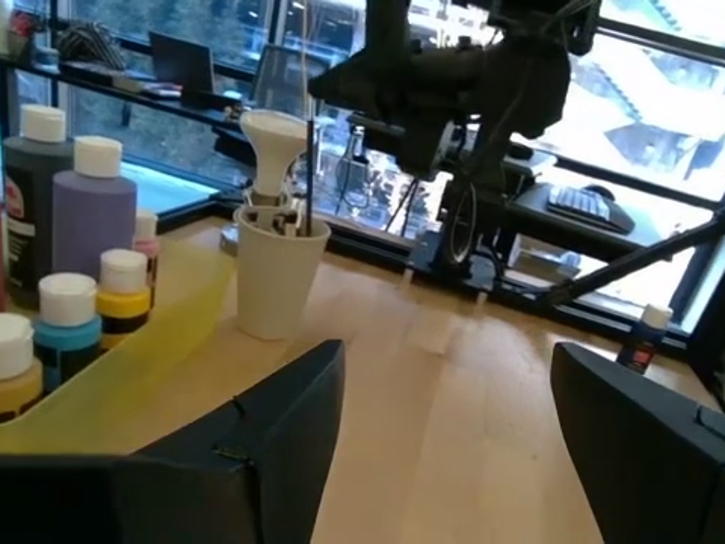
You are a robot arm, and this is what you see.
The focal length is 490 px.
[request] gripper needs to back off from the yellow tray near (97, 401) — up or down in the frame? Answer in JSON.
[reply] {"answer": "up"}
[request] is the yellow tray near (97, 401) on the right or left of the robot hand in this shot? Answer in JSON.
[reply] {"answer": "left"}
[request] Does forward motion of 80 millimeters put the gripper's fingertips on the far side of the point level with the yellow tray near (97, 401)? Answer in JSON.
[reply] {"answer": false}
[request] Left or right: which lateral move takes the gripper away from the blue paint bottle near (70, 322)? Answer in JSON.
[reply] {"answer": "right"}
